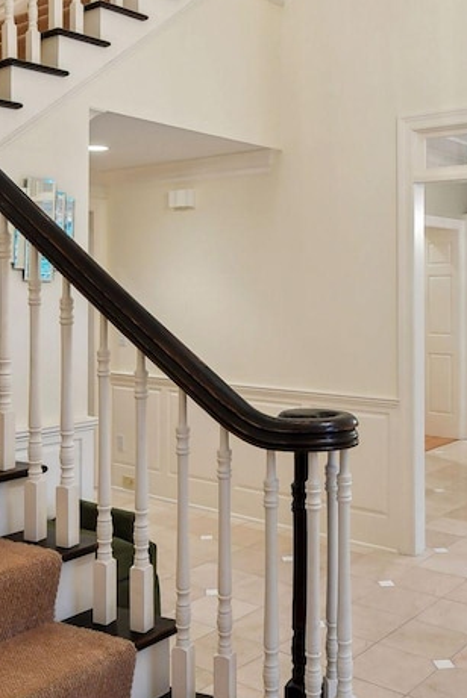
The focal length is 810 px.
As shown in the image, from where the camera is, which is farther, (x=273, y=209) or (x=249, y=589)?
(x=273, y=209)

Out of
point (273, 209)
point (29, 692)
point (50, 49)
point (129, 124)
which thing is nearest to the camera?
point (29, 692)

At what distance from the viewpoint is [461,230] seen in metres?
8.04

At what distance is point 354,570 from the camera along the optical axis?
4.47 m

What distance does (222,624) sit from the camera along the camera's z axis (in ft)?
6.70

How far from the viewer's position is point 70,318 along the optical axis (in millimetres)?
2121

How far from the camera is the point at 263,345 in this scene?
17.5ft

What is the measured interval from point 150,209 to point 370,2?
222 cm

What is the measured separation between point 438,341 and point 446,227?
3.95ft

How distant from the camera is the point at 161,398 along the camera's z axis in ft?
19.4

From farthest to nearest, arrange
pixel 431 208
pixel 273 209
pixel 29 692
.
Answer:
pixel 431 208, pixel 273 209, pixel 29 692

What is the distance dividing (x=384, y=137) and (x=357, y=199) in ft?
1.32

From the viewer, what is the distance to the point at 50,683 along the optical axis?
1.86m

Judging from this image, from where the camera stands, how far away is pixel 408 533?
471cm

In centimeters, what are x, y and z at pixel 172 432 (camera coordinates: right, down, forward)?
(-42, 57, 585)

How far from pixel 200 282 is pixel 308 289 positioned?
93 cm

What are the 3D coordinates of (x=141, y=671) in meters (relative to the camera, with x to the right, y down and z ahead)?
(-0.22, 0.80, 2.13)

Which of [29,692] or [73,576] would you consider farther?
[73,576]

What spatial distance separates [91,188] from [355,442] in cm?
476

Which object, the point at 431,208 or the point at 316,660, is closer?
the point at 316,660

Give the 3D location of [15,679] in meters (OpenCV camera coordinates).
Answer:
(-0.47, 0.71, 1.87)

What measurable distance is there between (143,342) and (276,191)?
10.9 feet

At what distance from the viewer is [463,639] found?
3601 millimetres
